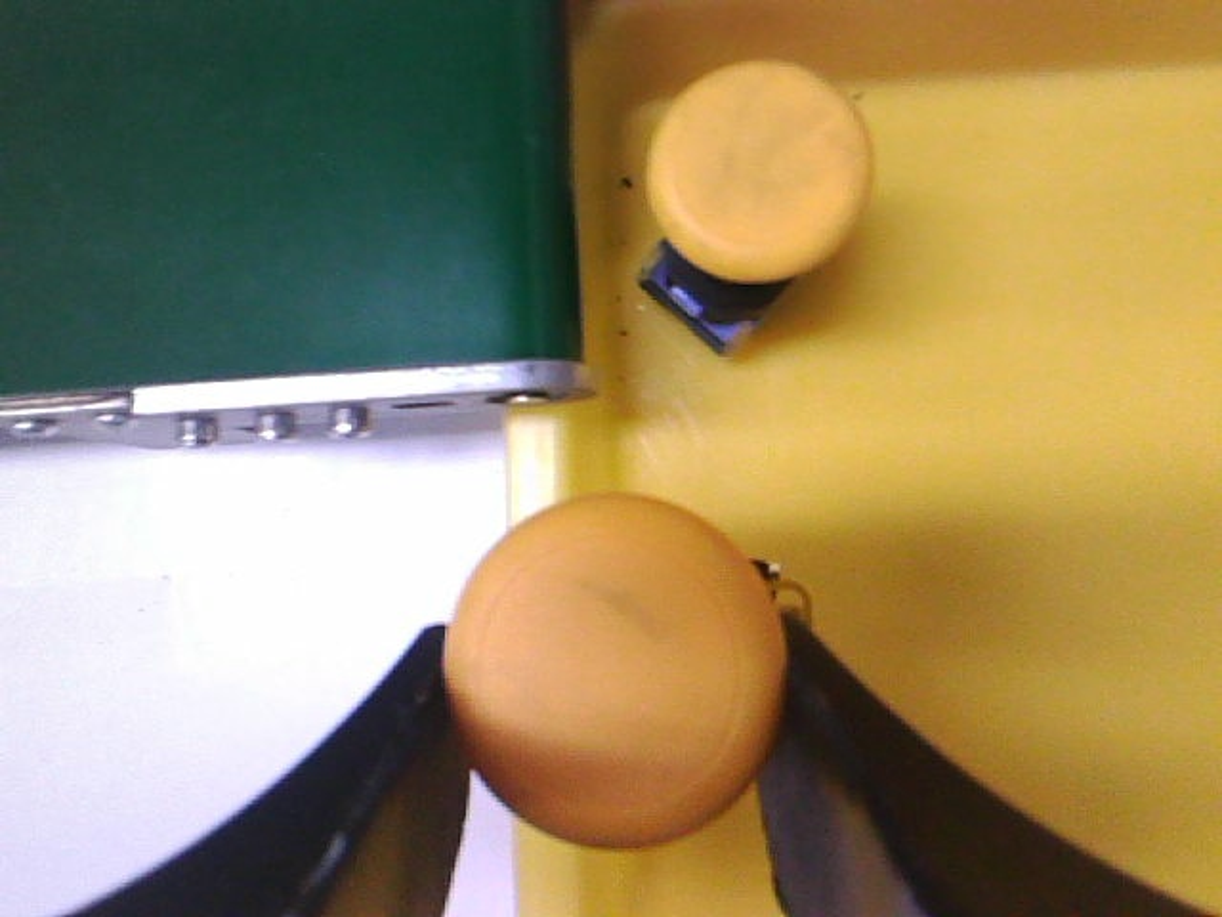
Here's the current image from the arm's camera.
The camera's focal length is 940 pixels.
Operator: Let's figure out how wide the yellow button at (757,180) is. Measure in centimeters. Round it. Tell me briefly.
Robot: 4cm, roughly.
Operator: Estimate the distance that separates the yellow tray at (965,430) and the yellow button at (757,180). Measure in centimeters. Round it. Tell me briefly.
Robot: The distance is about 10cm.
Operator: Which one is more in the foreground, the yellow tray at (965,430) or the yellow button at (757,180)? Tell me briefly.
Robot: The yellow button is the nearer one.
